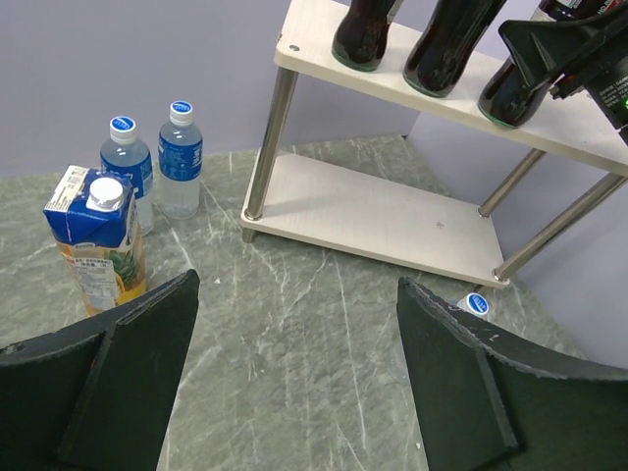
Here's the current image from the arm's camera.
Want the juice carton at pixel (x=90, y=211) closer to the image centre? Push it from which side, left or right?
Answer:
left
If you stood in front of the camera facing into its lens, which hand would be on the side of the juice carton at pixel (x=90, y=211): left or right?
Answer:
right
